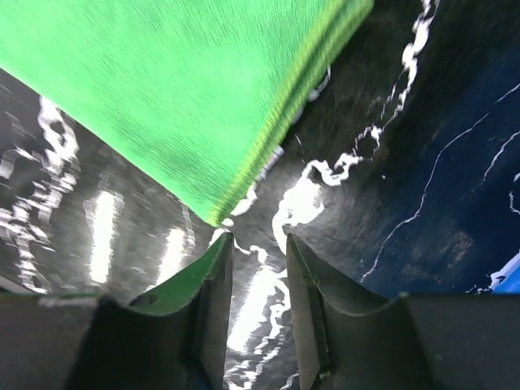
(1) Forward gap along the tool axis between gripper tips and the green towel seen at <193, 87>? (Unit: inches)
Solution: Looks like 2.5in.
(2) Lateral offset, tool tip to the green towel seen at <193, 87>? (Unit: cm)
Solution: About 3.3cm left.
